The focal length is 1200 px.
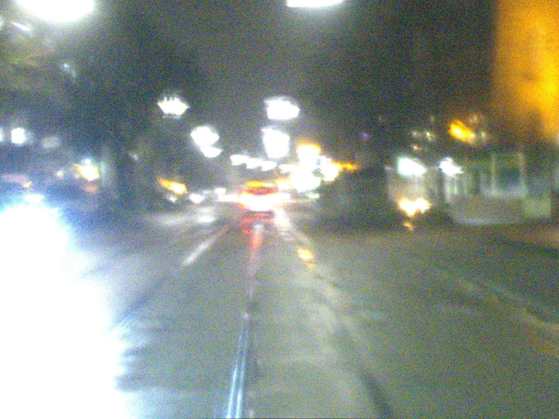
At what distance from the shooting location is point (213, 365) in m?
10.1

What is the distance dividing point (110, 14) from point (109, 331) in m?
57.8

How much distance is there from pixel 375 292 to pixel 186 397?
9.08 metres

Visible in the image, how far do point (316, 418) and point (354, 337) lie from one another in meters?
4.08

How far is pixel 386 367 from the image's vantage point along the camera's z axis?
10508mm

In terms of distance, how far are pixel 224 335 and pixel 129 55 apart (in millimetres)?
58604

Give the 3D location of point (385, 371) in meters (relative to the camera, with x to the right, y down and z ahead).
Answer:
(0.91, 1.37, 10.19)

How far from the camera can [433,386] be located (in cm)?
930

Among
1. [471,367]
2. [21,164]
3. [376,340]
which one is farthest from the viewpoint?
[21,164]

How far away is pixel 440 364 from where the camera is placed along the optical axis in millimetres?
10580

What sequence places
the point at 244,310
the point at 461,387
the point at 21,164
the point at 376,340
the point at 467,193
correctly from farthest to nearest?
the point at 467,193, the point at 21,164, the point at 244,310, the point at 376,340, the point at 461,387

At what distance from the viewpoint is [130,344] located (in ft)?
38.3

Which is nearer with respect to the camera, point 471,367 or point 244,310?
point 471,367

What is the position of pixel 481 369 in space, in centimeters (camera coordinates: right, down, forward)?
(174, 136, 1029)

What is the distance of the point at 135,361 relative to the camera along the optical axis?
1063cm

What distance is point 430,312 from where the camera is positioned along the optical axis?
14750mm

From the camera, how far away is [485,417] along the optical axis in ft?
26.5

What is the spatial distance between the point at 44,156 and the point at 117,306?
3194cm

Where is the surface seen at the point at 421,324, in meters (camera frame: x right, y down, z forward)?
(1.61, 1.30, 13.59)

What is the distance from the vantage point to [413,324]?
13.7 m

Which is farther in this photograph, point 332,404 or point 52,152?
point 52,152

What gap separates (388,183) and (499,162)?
19.1m

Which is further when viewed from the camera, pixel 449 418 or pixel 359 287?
pixel 359 287
